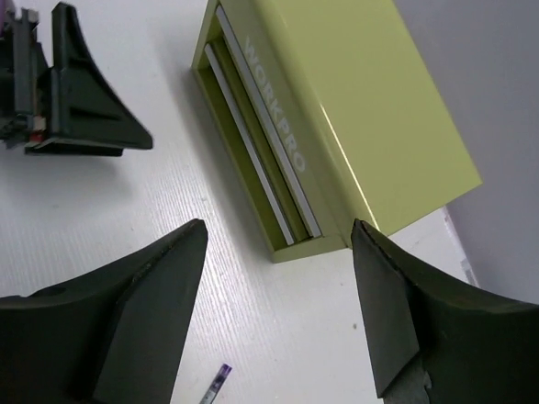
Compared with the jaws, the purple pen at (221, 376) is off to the left.
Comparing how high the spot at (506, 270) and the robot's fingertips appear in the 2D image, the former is lower.
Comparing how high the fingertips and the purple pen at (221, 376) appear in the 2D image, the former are higher.
